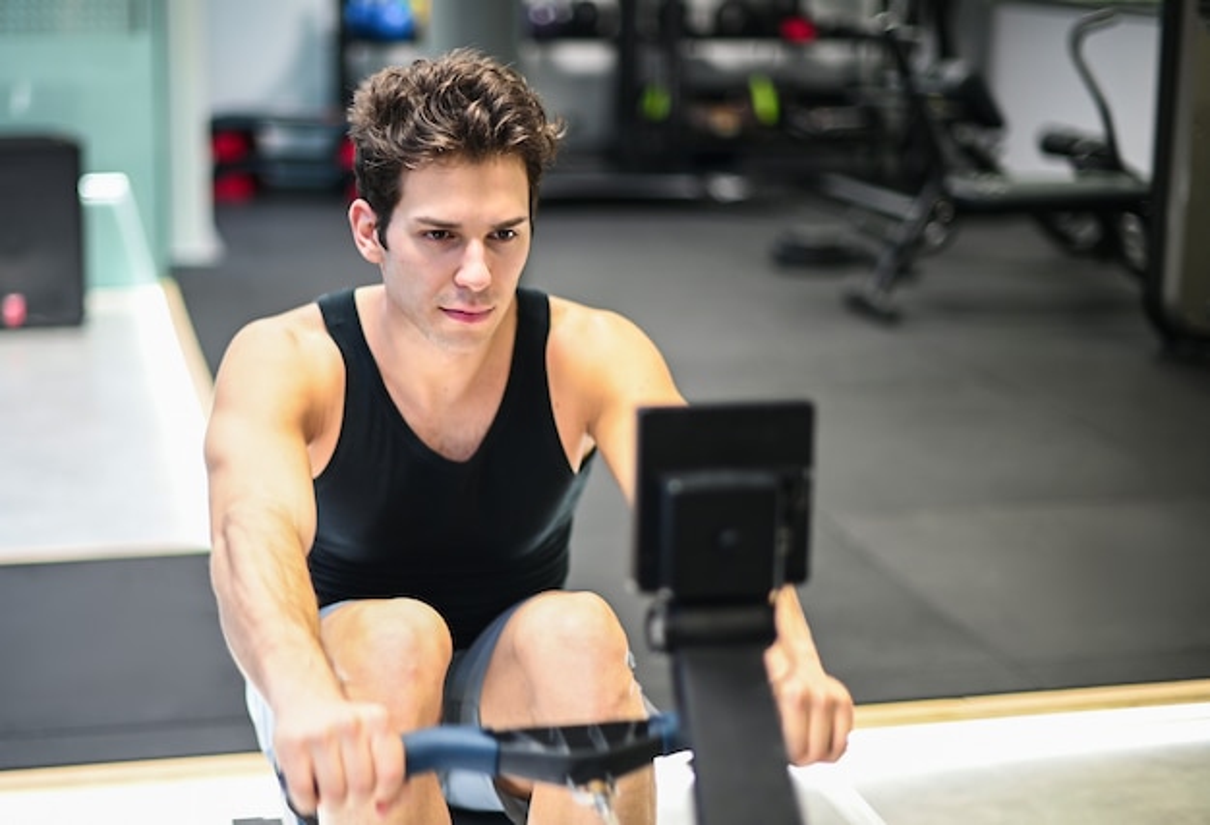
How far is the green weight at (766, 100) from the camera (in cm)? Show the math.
Opposite edges: (761, 74), (769, 126)
Physical span ≈ 23.5 cm
Apparent span = √((769 − 761)² + (126 − 74)²) = 53 px
Focal length ≈ 1790 px
Depth = focal length × physical span ÷ apparent span = 1790 × 23.5 ÷ 53 = 793.7 cm
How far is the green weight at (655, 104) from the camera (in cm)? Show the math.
Opposite edges: (654, 83), (654, 122)
Physical span ≈ 17.6 cm
Apparent span = 122 − 83 = 39 px
Depth = focal length × physical span ÷ apparent span = 1790 × 17.6 ÷ 39 = 807.8 cm
